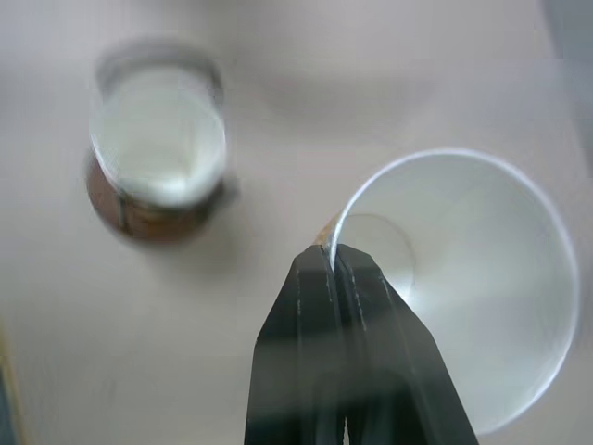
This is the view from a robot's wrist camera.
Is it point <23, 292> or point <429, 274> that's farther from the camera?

Farther: point <23, 292>

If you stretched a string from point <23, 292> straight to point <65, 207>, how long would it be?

~6.8 cm

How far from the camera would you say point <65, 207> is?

27.7 cm, roughly.

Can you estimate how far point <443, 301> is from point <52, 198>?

It's about 27.9 cm.

